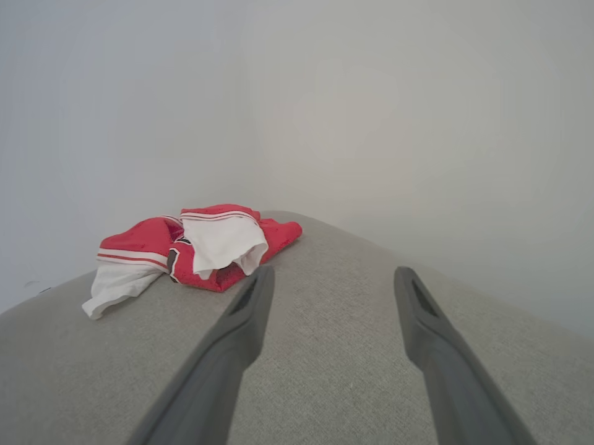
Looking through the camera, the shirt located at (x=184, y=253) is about 38.3 centimeters away.
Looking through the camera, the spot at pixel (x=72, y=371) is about 29.9 centimeters away.
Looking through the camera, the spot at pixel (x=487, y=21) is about 35.8 centimeters away.
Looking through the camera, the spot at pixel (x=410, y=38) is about 44.2 centimeters away.
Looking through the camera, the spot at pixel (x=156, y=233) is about 43.0 centimeters away.
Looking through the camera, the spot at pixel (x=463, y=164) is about 45.4 centimeters away.
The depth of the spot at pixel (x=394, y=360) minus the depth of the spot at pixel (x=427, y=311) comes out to 16.8 centimeters.
